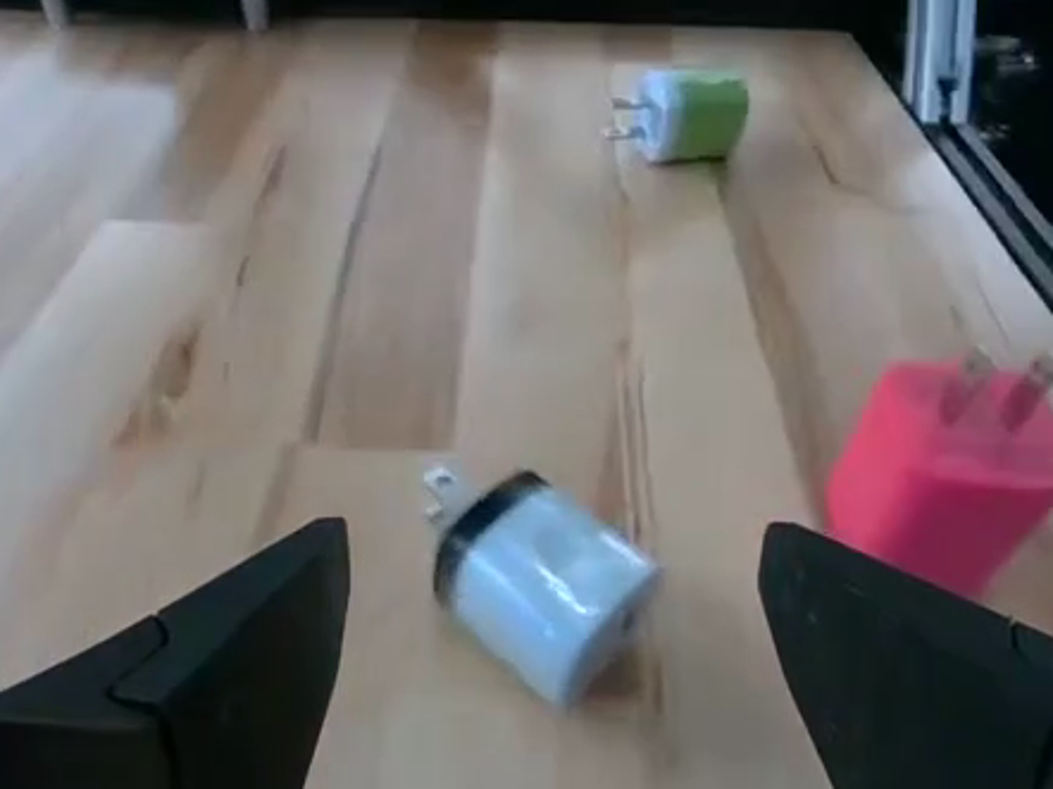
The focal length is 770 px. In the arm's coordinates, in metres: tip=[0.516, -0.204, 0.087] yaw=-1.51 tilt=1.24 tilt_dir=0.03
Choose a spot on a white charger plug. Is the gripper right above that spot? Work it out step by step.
White charger plug: pixel (539, 573)
Where the gripper would land: (519, 766)
Gap right in the picture ≈ 0.001 m
Gap up in the picture ≈ 0.019 m
Picture right, in the arm's axes = (cos(yaw), sin(yaw)) = (cos(-1.51), sin(-1.51)) = (0.061, -0.998)
Picture up, in the arm's axes = (-sin(yaw), cos(yaw)) = (0.998, 0.061)
Move = gap right · picture right + gap up · picture up = 0.001 · (0.061, -0.998) + 0.019 · (0.998, 0.061) = (0.019, 0.000) m
Goal = tip + move = (0.516, -0.204) + (0.019, 0.000) = (0.535, -0.204) m
Length of the move = √(0.019² + 0.000²) = 0.019 m
Lined up (within 0.02 m)? 0.019 < 0.02, so yes
